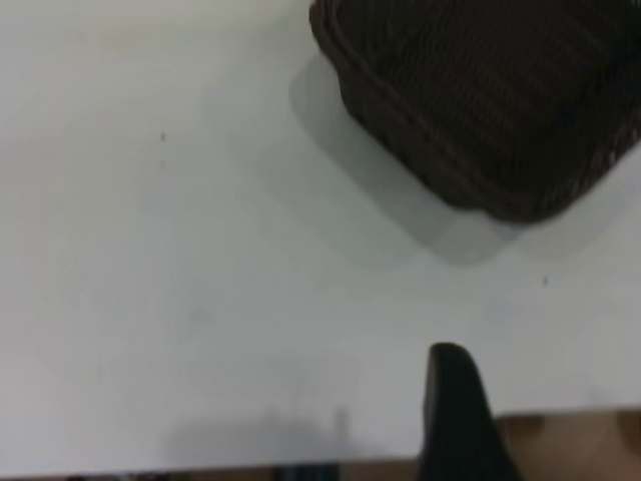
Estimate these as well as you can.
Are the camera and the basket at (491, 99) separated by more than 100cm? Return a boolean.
false
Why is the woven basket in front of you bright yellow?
The woven basket isn't bright yellow; it is dark brown.
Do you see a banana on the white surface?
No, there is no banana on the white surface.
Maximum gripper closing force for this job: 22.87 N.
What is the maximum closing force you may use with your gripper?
The maximum closing force is 22.87 N.
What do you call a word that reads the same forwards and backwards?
A palindrome
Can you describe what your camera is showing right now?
I'm looking down at a white surface with a dark brown woven basket in the upper right, partly cut off by the frame. A dark, blurry finger-like shape, probably part of my gripper, comes in from the bottom edge. Past the edge of the white surface there is a strip of brown.
